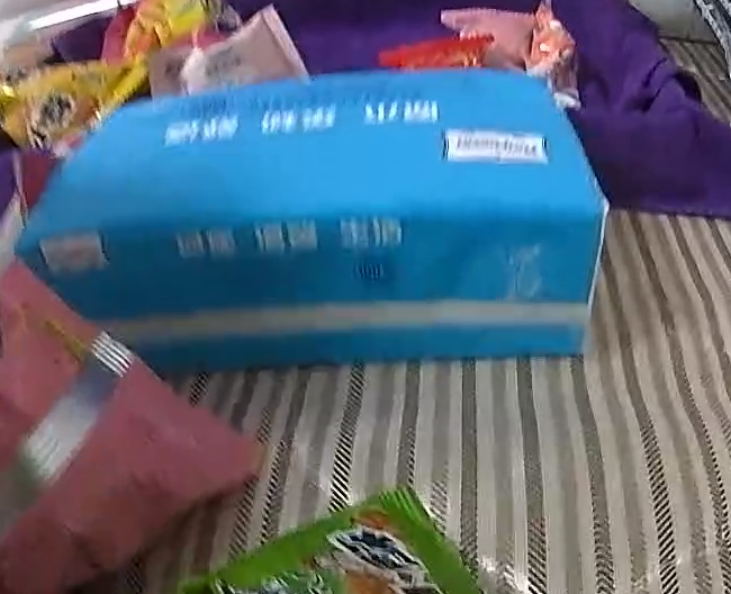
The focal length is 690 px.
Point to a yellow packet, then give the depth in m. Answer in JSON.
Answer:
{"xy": [50, 105], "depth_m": 0.290}

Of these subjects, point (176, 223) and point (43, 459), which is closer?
point (43, 459)

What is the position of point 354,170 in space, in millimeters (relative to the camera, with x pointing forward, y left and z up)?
(173, 3, 32)

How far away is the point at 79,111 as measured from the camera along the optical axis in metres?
0.30

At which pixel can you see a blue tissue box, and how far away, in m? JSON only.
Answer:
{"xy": [319, 223], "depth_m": 0.167}

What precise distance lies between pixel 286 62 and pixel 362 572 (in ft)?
0.87

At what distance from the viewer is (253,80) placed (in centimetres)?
31.0

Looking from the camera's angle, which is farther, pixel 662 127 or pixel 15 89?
pixel 15 89

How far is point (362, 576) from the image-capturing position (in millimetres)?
110

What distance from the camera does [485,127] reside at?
0.600ft

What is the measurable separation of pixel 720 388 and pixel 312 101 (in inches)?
5.77

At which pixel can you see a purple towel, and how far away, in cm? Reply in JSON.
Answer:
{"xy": [679, 122], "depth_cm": 23.3}

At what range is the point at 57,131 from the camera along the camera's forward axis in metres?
0.29

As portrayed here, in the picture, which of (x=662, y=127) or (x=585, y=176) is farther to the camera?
(x=662, y=127)

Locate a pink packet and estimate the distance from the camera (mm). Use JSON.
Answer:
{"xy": [38, 470], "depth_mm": 123}

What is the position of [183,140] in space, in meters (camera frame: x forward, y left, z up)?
(0.194, 0.052, 0.047)

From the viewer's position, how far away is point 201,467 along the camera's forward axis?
15.8 cm

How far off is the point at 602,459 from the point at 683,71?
0.19m

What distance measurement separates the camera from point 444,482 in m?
0.17

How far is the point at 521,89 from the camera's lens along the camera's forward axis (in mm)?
206

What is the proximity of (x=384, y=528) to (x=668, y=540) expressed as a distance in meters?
0.07
